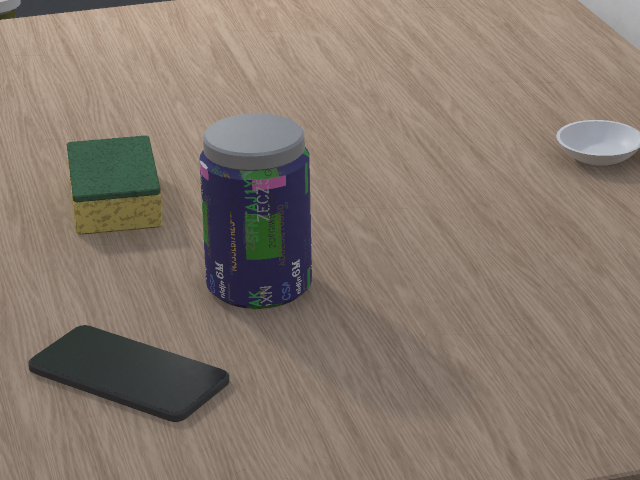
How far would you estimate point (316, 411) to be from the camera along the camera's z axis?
126.6cm

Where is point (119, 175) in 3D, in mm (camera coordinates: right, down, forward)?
(-172, -55, 1531)

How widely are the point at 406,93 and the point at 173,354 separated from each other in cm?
54.4

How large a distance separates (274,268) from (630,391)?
28.9cm

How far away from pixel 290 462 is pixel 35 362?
0.226m

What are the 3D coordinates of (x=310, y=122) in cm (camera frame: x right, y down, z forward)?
(-0.9, -11.3, 171.6)

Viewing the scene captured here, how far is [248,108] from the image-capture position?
1.749 meters

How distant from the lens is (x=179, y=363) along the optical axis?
1311 mm

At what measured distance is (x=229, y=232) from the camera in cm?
136.5

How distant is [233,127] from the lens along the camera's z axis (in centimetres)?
137.6

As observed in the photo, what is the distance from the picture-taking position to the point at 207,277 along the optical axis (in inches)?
55.53

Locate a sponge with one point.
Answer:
[114, 185]

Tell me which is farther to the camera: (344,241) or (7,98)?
(7,98)

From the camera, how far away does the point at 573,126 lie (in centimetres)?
165.2

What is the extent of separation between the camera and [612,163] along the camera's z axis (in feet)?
5.272

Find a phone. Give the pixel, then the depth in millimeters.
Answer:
(130, 373), 1300 millimeters

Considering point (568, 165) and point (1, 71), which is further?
point (1, 71)

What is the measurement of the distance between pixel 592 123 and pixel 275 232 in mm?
425
